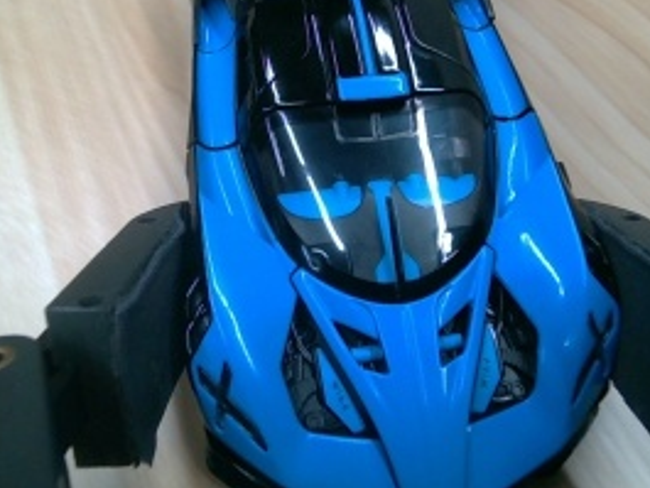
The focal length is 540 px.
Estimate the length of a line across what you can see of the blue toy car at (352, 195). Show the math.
True size ~ 5.6 cm
Endpoints: (192, 198), (567, 191)
Apparent size = sqrt((567 - 192)**2 + (198 - 191)**2) = 375 px
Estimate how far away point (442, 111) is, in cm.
7.9
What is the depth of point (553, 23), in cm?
14.2
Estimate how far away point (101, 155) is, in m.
0.12
